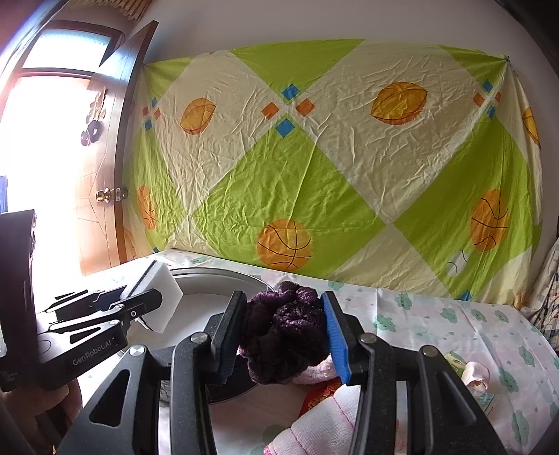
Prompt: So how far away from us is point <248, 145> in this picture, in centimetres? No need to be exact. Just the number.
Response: 51

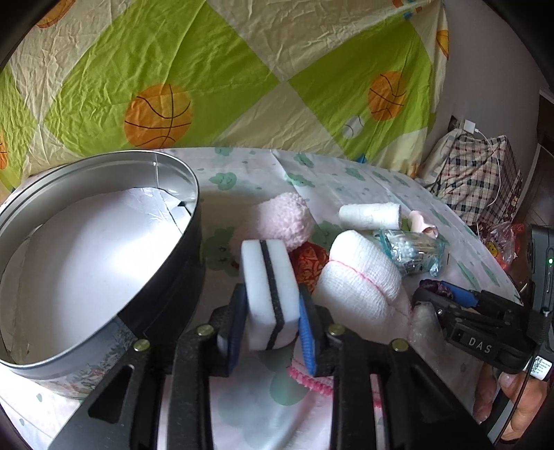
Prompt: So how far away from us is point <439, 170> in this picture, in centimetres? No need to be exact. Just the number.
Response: 54

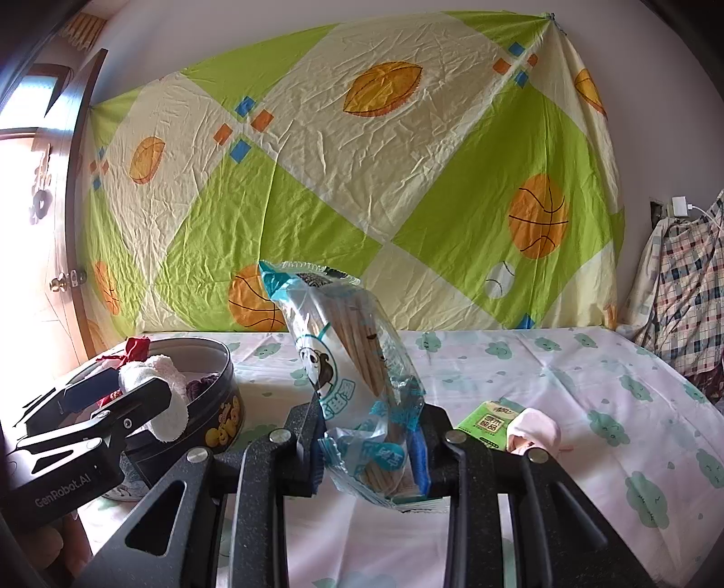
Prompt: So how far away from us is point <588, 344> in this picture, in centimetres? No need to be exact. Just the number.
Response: 38

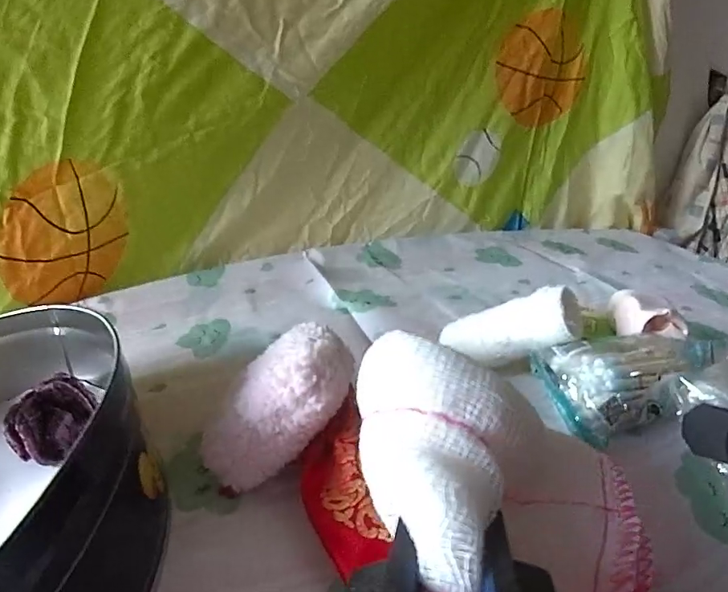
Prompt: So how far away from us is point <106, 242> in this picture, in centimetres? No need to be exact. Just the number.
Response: 44

